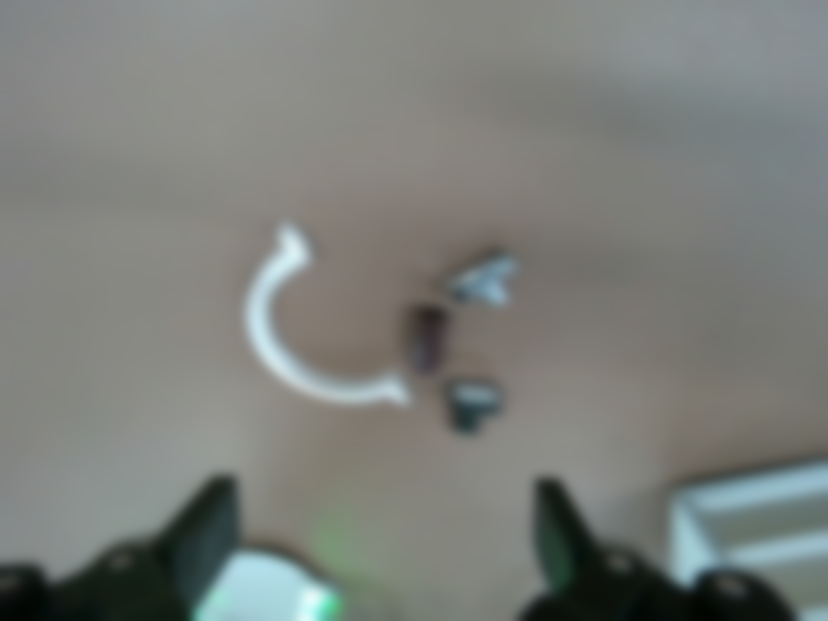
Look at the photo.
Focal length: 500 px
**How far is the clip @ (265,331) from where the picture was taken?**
Approximately 454 millimetres.

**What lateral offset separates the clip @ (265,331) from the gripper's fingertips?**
128 millimetres left.

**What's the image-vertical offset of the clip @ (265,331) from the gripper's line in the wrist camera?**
22 millimetres up.

